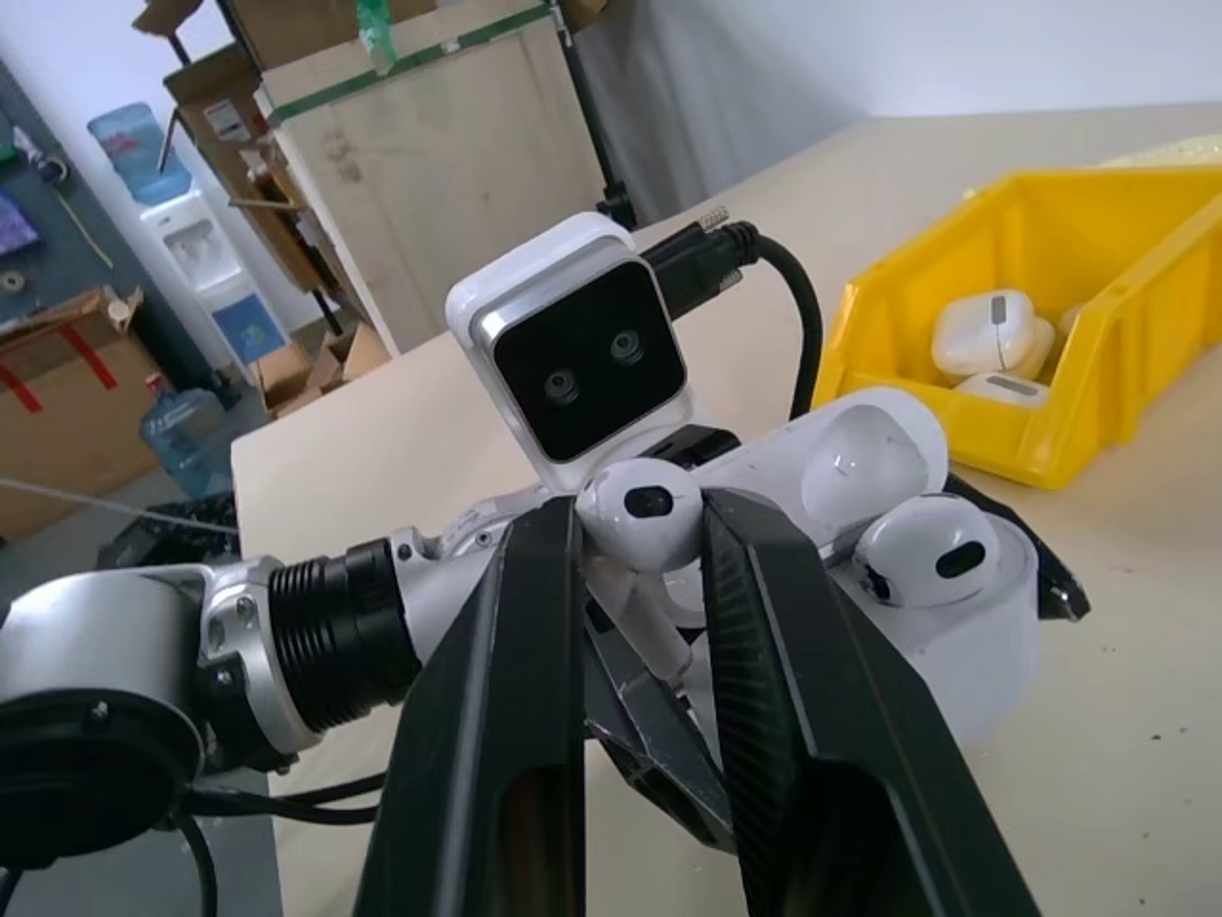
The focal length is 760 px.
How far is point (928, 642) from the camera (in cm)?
11.6
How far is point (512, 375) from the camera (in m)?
0.172
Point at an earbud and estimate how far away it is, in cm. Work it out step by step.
Pixel: (927, 554)
Edge pixels: (860, 574), (994, 530)
Apparent size = √((994 - 860)² + (574 - 530)²) = 141 px
Actual size ≈ 2.2 cm
Depth = focal length · actual size / apparent size = 760 · 2.2 / 141 = 11.9 cm
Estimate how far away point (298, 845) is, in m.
0.284
